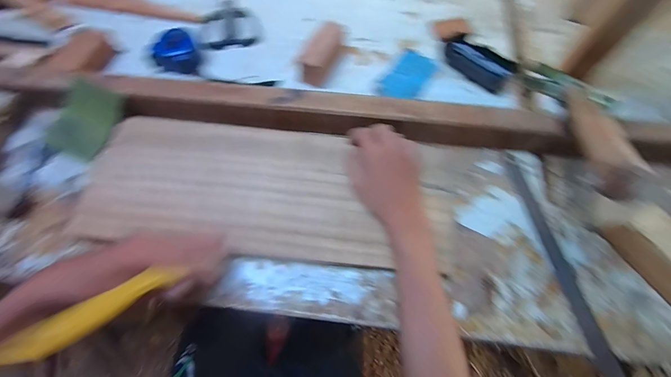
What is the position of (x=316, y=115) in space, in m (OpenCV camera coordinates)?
(-0.024, -0.092, 0.402)

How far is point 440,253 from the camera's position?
0.347 meters

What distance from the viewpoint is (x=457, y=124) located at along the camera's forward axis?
1.280 feet

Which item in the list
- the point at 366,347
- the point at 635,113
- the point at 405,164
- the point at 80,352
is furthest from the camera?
the point at 80,352

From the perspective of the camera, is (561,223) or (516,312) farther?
(561,223)

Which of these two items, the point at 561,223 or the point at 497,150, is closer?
the point at 561,223

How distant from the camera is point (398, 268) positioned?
344 mm

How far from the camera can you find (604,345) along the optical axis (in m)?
0.321

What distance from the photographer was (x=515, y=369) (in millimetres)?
969

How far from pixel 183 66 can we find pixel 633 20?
59.2 cm

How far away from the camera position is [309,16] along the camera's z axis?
53.3 cm

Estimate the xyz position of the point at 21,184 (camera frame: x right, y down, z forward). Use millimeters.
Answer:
(-397, -5, 404)

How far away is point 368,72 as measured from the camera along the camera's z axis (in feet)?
1.564

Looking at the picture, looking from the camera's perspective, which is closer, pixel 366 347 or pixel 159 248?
pixel 159 248

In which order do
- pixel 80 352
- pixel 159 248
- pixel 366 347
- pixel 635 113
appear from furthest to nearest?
pixel 80 352 → pixel 366 347 → pixel 635 113 → pixel 159 248

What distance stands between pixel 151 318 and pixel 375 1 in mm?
1120

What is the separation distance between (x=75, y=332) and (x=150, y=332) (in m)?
0.989

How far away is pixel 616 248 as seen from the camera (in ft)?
1.198

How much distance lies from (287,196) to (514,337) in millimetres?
285

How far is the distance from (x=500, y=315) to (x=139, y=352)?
1.115 metres

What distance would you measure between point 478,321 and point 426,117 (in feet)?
0.772

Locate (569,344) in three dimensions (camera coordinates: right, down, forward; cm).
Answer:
(23.0, 15.4, 31.5)

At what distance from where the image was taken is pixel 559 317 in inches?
12.99
